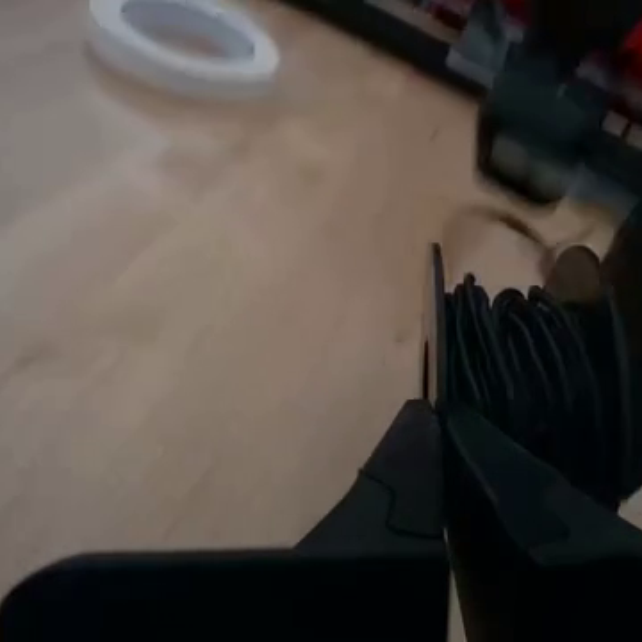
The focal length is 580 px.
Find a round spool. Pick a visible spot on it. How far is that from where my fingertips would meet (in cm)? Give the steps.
Where the fingertips would meet: pixel (442, 427), depth ≈ 11.0 cm
Round spool: pixel (232, 74), depth ≈ 33.8 cm
Ahead = object depth - fingertip depth = 33.8 - 11.0 = 22.8 cm
Right of the fingertips ≈ -10.2 cm
Down from the fingertips ≈ -16.7 cm
Total distance = √(ahead² + right² + down²) = √(22.8² + (-10.2)² + (-16.7)²) = 30.0 cm
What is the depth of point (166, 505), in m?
0.172
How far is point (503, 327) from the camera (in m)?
0.131
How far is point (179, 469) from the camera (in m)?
0.181
